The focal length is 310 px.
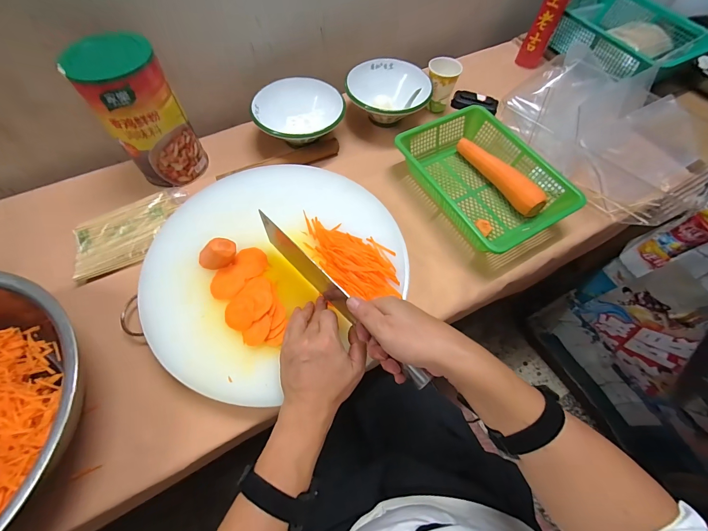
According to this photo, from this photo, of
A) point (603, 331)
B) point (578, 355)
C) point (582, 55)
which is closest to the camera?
point (582, 55)

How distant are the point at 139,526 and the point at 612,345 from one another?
1528 millimetres

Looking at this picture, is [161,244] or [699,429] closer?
[161,244]

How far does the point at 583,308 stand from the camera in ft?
2.99

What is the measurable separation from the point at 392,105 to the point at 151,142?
49.0 cm

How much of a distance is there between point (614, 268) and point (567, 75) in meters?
0.49

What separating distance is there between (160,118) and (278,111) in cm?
22.9

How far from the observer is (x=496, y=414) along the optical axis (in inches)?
12.02

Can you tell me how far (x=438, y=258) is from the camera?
568mm

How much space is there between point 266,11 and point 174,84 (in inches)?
9.21

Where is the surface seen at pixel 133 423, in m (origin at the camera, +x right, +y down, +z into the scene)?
(-0.305, 0.218, 0.431)

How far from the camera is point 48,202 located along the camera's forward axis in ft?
2.01

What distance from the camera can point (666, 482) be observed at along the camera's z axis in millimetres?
942

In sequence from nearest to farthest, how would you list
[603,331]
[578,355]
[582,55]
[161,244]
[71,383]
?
[71,383] < [161,244] < [582,55] < [603,331] < [578,355]

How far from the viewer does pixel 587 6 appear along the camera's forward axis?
33.94 inches

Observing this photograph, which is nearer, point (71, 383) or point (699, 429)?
point (71, 383)

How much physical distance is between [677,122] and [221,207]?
0.90m

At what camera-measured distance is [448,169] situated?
2.189 ft

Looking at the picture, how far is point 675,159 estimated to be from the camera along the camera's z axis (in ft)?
2.16

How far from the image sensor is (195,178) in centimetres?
63.0

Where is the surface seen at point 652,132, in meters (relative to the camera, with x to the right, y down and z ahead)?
(0.643, -0.285, 0.671)

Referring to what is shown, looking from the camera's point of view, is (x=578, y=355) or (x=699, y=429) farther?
(x=578, y=355)

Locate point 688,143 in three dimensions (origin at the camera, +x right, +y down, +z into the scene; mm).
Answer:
(673, -246, 628)
